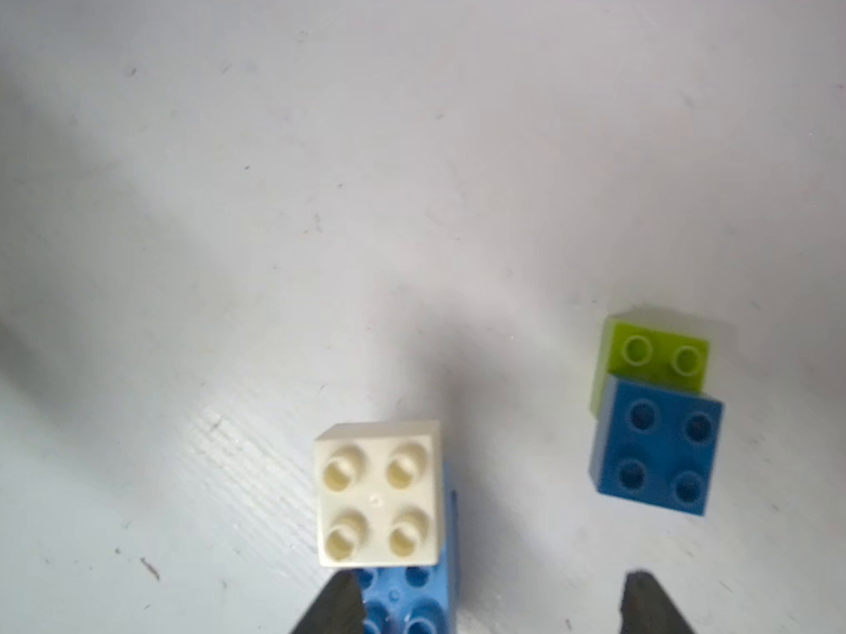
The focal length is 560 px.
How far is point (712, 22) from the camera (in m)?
0.203
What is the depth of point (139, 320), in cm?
20.3
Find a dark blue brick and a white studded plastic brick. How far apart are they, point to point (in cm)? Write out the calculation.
Dark blue brick: at (654, 426), depth ~ 16.0 cm
White studded plastic brick: at (376, 464), depth ~ 14.5 cm
Offset across the image ~ 7.7 cm
Depth offset = 16.0 - 14.5 = 1.5 cm
Straight-line distance = sqrt(offset across the image**2 + depth offset**2) = sqrt(7.7**2 + 1.5**2) = 7.8 cm
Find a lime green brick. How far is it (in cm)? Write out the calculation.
Pixel: (654, 357)
Edge pixels: (597, 364), (702, 382)
Apparent size = sqrt((702 - 597)**2 + (382 - 364)**2) = 107 px
Real size ~ 3.4 cm
Depth = focal length * real size / apparent size = 560 * 3.4 / 107 = 17.8 cm
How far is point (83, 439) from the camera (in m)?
0.203
